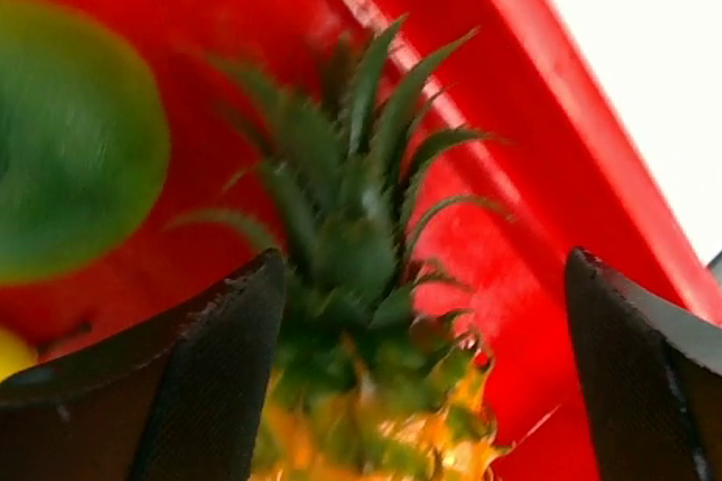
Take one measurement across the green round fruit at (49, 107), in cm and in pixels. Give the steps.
Real size ≈ 7.1 cm
Opposite edges: (49, 2), (49, 279)
Apparent size = 279 − 2 = 277 px
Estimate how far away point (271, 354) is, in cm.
13.8
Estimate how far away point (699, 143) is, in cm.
27.9
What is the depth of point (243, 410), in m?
0.117
